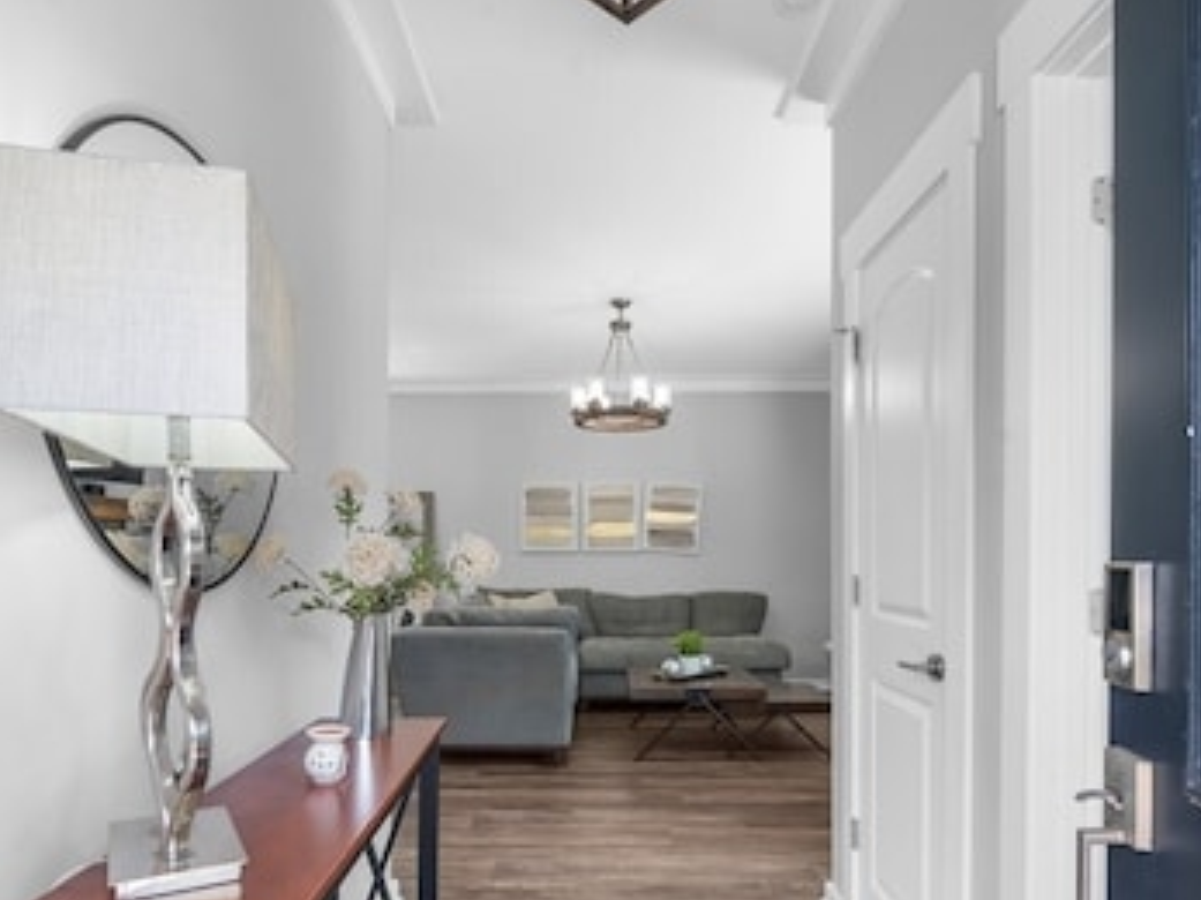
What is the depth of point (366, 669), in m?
2.105
